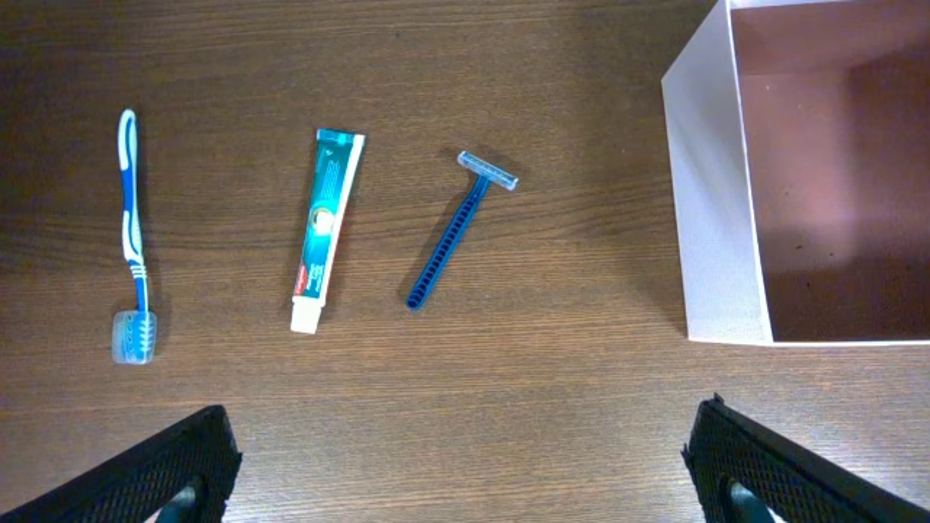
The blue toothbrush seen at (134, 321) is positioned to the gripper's left.
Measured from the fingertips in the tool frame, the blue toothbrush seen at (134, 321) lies 227 mm to the left, 106 mm down and 200 mm forward.
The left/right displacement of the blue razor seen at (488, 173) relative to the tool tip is 16 mm to the right.
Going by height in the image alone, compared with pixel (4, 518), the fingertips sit higher.
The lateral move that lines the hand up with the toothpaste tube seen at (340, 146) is 89 mm to the left.
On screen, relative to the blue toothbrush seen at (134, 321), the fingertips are lower.
